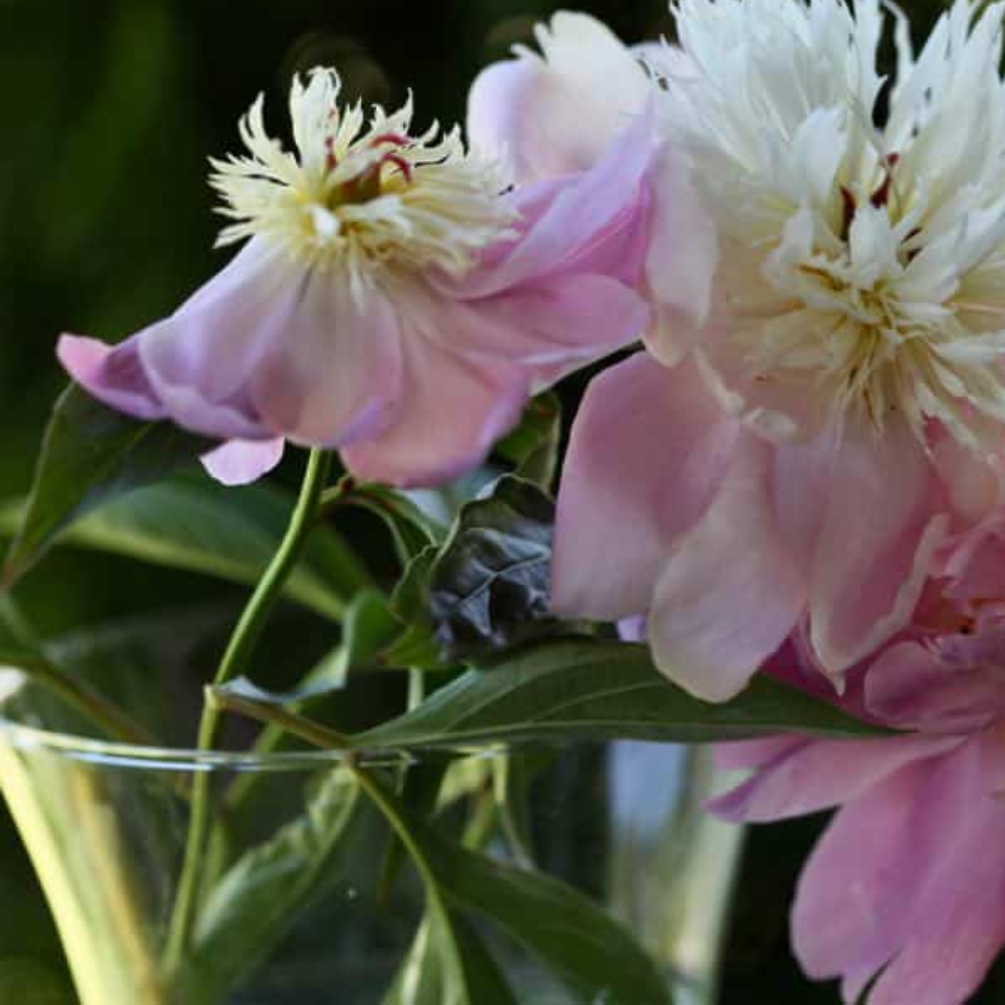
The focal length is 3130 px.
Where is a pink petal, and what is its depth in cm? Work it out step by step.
Location: (632, 484)
Endpoints: (584, 615), (678, 370)
Span in pixels = √((678 - 584)² + (615 - 370)²) = 262 px
Physical span ≈ 4.7 cm
Distance = focal length × physical span / span in pixels = 3130 × 4.7 / 262 = 56.1 cm
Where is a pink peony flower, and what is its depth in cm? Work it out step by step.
Location: (841, 320)
Endpoints: (676, 676), (1000, 0)
Span in pixels = √((1000 - 676)² + (676 - 0)²) = 750 px
Physical span ≈ 13.4 cm
Distance = focal length × physical span / span in pixels = 3130 × 13.4 / 750 = 55.9 cm
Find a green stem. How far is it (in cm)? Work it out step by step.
Location: (209, 718)
Endpoints: (163, 972), (313, 449)
Span in pixels = √((313 - 163)² + (972 - 449)²) = 544 px
Physical span ≈ 10.5 cm
Distance = focal length × physical span / span in pixels = 3130 × 10.5 / 544 = 60.4 cm
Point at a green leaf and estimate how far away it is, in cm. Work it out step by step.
Location: (599, 701)
Endpoints: (365, 731), (888, 731)
Span in pixels = 888 - 365 = 523 px
Physical span ≈ 9.6 cm
Distance = focal length × physical span / span in pixels = 3130 × 9.6 / 523 = 57.5 cm
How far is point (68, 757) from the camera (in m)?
0.625
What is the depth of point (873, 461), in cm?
56.3
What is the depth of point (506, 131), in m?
0.590
